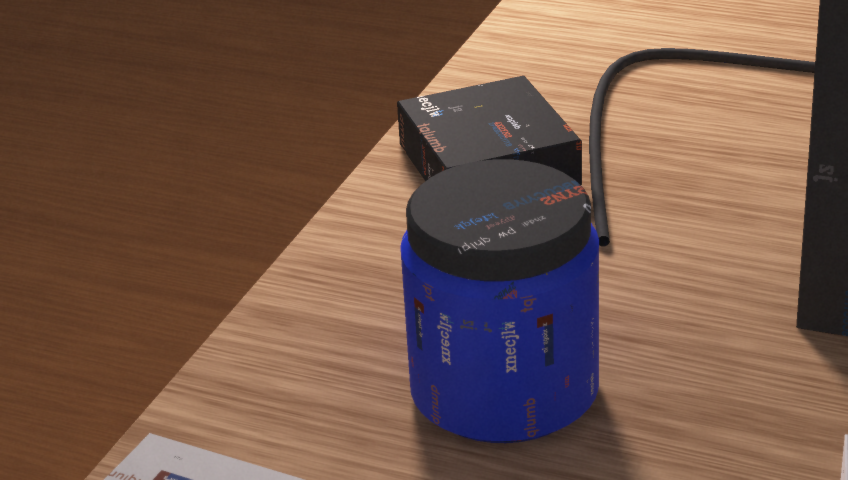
The 3D distance between the jar at [501, 300] and the box at [487, 128] comes to 24.1 centimetres.
Relative to the camera, the jar at [501, 300] sits at a depth of 72.1 centimetres.
From the lens, the spot at [383, 54] is about 293.3 centimetres away.
The Euclidean distance from the spot at [383, 54] to the spot at [513, 217] measures 221.9 centimetres.
The distance between the lens and the box at [487, 128] is 94.7 centimetres.
The front-to-back separation from the spot at [513, 217] back to the spot at [58, 84] is 216.6 centimetres.
